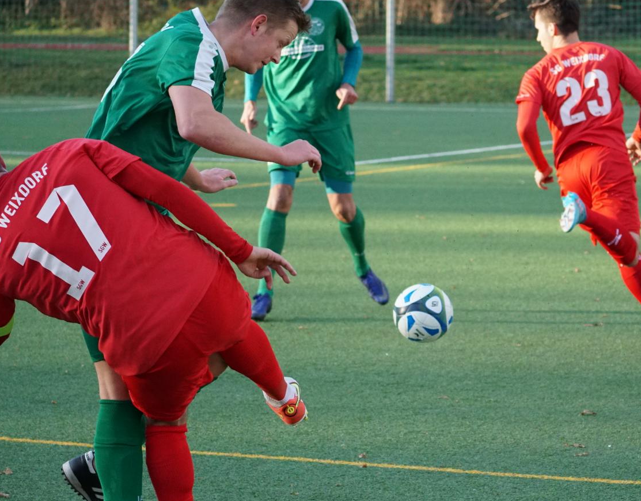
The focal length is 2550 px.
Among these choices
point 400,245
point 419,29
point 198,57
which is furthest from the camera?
point 419,29

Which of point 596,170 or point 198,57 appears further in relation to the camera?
point 596,170

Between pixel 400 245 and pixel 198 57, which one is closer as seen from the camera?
pixel 198 57

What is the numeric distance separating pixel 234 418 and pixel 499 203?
12760 millimetres

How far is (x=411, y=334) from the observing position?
10508mm

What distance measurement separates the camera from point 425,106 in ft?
147

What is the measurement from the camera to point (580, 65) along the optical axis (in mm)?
12903

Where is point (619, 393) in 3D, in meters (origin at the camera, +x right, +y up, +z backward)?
(1.27, -0.61, -10.82)

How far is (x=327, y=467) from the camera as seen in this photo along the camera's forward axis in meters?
8.90

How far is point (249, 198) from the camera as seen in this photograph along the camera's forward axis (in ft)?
75.5

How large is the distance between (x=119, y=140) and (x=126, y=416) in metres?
0.85

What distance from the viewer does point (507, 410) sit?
10303 mm

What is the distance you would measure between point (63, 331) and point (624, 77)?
317 centimetres

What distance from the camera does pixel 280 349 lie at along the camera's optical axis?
1249 centimetres

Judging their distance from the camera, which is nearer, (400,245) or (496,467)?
(496,467)

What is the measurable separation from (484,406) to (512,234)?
909cm

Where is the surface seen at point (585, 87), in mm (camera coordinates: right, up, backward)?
(1342, 827, -12894)

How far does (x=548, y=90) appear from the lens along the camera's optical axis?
42.4ft

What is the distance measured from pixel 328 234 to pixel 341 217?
4.36 meters

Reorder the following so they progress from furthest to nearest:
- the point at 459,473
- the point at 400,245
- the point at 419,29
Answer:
1. the point at 419,29
2. the point at 400,245
3. the point at 459,473

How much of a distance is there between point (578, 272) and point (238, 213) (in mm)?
5246

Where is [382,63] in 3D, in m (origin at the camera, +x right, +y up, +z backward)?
(1.32, 3.99, -54.24)

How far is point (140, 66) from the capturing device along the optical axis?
6.79 meters
